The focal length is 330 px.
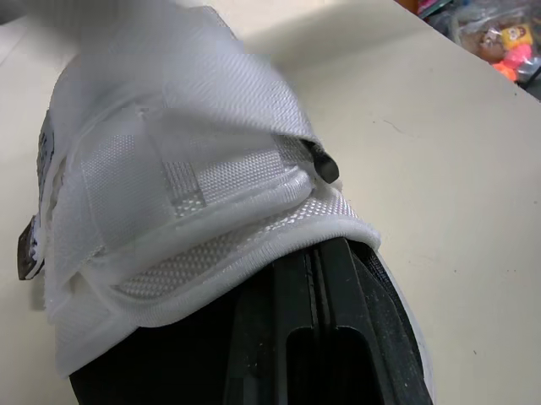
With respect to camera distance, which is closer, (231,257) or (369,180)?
(231,257)

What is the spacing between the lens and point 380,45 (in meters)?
0.19

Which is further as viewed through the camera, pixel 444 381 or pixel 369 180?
pixel 369 180

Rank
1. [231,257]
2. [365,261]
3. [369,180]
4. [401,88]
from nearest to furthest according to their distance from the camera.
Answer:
[231,257], [365,261], [369,180], [401,88]

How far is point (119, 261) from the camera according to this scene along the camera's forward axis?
0.07 metres

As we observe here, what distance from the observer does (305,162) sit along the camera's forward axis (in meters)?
0.08

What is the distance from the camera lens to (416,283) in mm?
100

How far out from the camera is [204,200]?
0.231ft

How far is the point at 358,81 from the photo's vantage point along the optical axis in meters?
0.17

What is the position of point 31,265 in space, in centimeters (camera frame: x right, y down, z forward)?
(-9.3, 2.4, 12.7)

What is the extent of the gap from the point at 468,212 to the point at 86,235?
11.6 centimetres

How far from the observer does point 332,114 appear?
16.2 centimetres

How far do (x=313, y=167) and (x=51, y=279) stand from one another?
3.08 inches

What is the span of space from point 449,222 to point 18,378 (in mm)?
153

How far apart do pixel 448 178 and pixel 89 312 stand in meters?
0.12

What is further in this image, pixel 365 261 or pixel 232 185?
pixel 365 261

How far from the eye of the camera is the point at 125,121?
0.08 metres

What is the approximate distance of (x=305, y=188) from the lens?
77 millimetres

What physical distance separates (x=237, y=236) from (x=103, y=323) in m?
0.04

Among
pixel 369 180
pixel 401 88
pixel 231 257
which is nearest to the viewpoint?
pixel 231 257

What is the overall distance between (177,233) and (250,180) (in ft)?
0.06

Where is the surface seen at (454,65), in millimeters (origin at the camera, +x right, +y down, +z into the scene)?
(93, -70, 166)

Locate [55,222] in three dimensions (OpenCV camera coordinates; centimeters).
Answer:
(-5.9, 0.5, 8.9)
